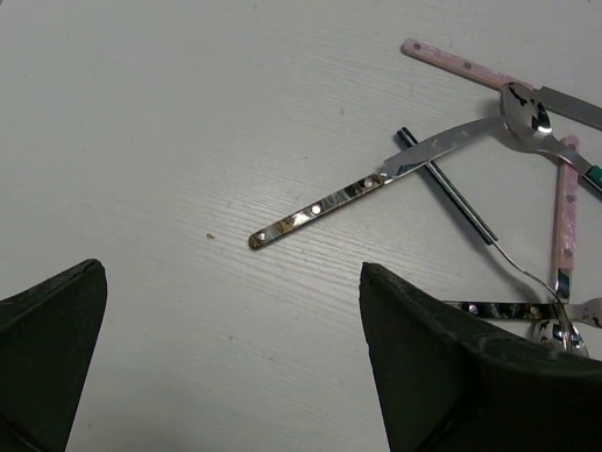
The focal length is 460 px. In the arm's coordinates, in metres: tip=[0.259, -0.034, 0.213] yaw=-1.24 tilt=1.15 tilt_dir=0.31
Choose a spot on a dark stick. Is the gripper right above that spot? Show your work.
Dark stick: at (404, 134)
Where the gripper would land: (229, 312)
Error right in the picture ~ 0.143 m
Error up in the picture ~ 0.144 m
Picture right, in the arm's axes = (cos(yaw), sin(yaw)) = (cos(-1.24), sin(-1.24)) = (0.325, -0.946)
Picture up, in the arm's axes = (-sin(yaw), cos(yaw)) = (0.946, 0.325)
Move = error right * picture right + error up * picture up = 0.143 * (0.325, -0.946) + 0.144 * (0.946, 0.325) = (0.183, -0.088) m
New position = tip + move = (0.259, -0.034) + (0.183, -0.088) = (0.442, -0.122) m
Length of the move = sqrt(0.183**2 + (-0.088)**2) = 0.203 m
Lined up (within 0.02 m)? 0.203 >= 0.02, so no
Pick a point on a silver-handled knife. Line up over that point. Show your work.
Silver-handled knife: at (459, 136)
Where the gripper would land: (229, 312)
Error right in the picture ~ 0.189 m
Error up in the picture ~ 0.144 m
Picture right, in the arm's axes = (cos(yaw), sin(yaw)) = (cos(-1.24), sin(-1.24)) = (0.325, -0.946)
Picture up, in the arm's axes = (-sin(yaw), cos(yaw)) = (0.946, 0.325)
Move = error right * picture right + error up * picture up = 0.189 * (0.325, -0.946) + 0.144 * (0.946, 0.325) = (0.198, -0.132) m
New position = tip + move = (0.259, -0.034) + (0.198, -0.132) = (0.457, -0.166) m
Length of the move = sqrt(0.198**2 + (-0.132)**2) = 0.238 m
Lined up before moving (within 0.02 m)? 0.238 >= 0.02, so no
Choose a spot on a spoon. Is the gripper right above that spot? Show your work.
Spoon: at (526, 119)
Where the gripper would land: (229, 312)
Error right in the picture ~ 0.239 m
Error up in the picture ~ 0.153 m
Picture right, in the arm's axes = (cos(yaw), sin(yaw)) = (cos(-1.24), sin(-1.24)) = (0.325, -0.946)
Picture up, in the arm's axes = (-sin(yaw), cos(yaw)) = (0.946, 0.325)
Move = error right * picture right + error up * picture up = 0.239 * (0.325, -0.946) + 0.153 * (0.946, 0.325) = (0.222, -0.176) m
New position = tip + move = (0.259, -0.034) + (0.222, -0.176) = (0.481, -0.210) m
Length of the move = sqrt(0.222**2 + (-0.176)**2) = 0.283 m
Lined up (within 0.02 m)? 0.283 >= 0.02, so no
